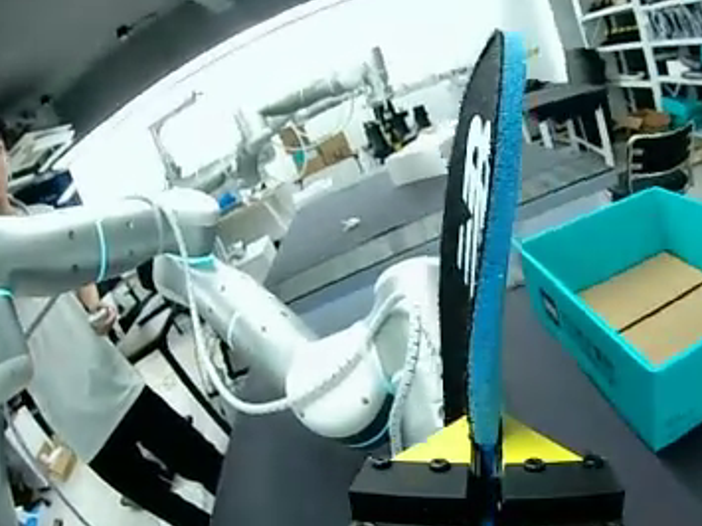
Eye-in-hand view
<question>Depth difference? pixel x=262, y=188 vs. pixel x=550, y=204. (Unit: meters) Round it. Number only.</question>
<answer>3.4</answer>
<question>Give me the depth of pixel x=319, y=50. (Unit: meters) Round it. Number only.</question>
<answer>4.3</answer>
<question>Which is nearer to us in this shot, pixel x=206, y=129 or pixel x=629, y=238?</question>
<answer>pixel x=629, y=238</answer>
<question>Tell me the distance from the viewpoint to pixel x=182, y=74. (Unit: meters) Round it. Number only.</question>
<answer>4.3</answer>
